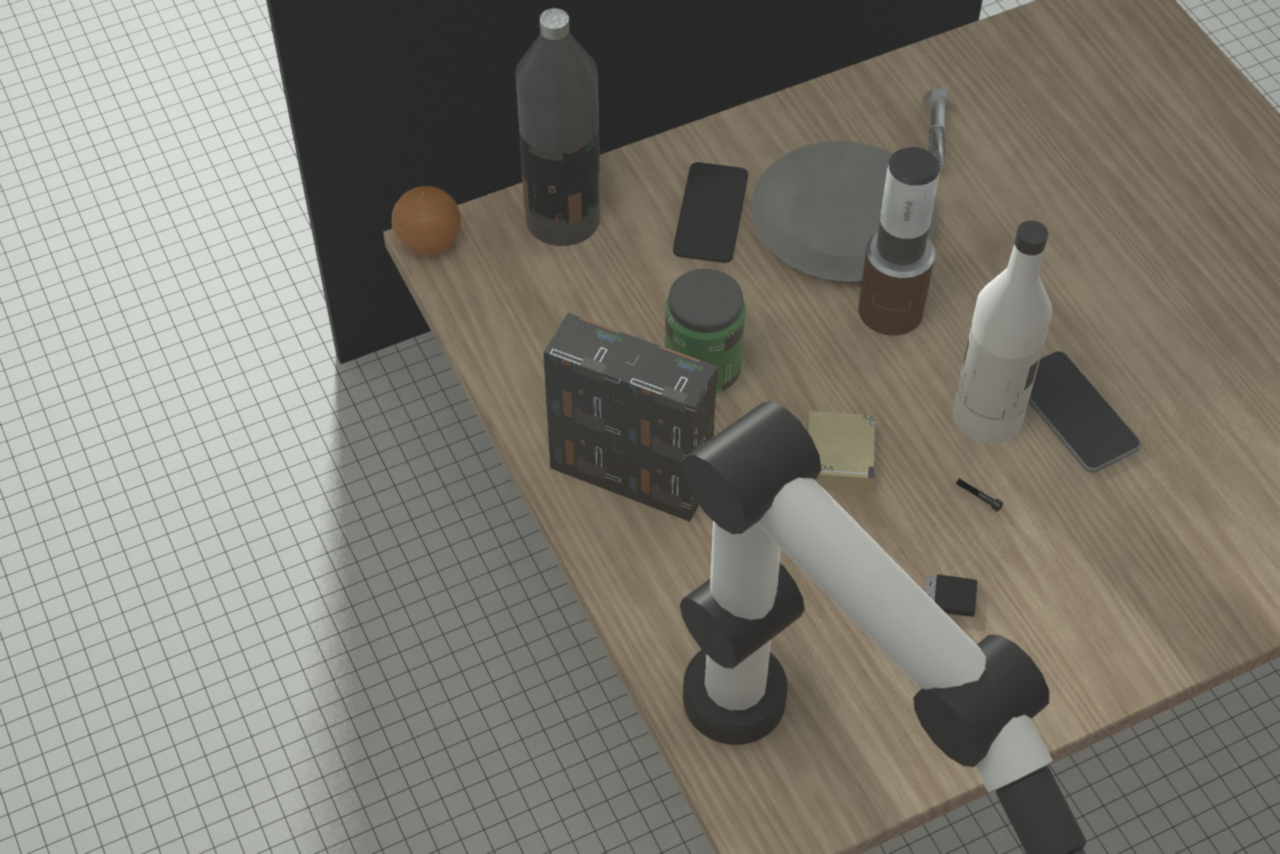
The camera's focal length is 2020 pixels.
Question: Which is the closer of the two, the can seen at <894, 291> or point <253, 486>?
Answer: the can seen at <894, 291>

Question: Which is the closer of the two, the bottle seen at <559, 135> or point <211, 88>?
Answer: the bottle seen at <559, 135>

Question: Which is the closer of the two, point <426, 193> or point <1005, 764>?
Answer: point <1005, 764>

Question: Which is the closer of the two, point <427, 210> or point <162, 744>?
Answer: point <427, 210>

Question: Please report the distance between the lens and point <564, 472>. In m, please.
Answer: 2.14 m

Question: Please determine how far apart the can seen at <894, 291> and point <1005, 764> are. In m, please.
Answer: 0.67 m

